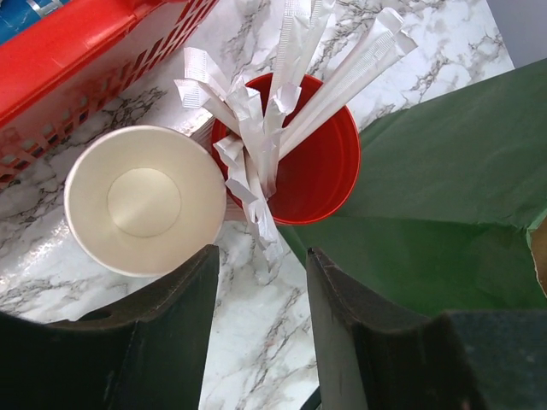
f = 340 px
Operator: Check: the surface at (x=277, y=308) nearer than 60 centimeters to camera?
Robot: Yes.
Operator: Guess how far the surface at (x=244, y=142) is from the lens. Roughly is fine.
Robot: Approx. 17 centimeters.
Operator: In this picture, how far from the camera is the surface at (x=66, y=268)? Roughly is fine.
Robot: Approx. 30 centimeters.
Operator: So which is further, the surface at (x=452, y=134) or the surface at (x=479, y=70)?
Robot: The surface at (x=479, y=70).
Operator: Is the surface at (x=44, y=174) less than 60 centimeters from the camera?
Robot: Yes.
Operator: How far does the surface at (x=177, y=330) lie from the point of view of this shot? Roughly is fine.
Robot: Approx. 9 centimeters.
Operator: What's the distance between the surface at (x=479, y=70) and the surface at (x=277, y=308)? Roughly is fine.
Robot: Approx. 51 centimeters.
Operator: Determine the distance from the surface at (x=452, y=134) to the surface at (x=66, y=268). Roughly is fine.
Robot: Approx. 35 centimeters.
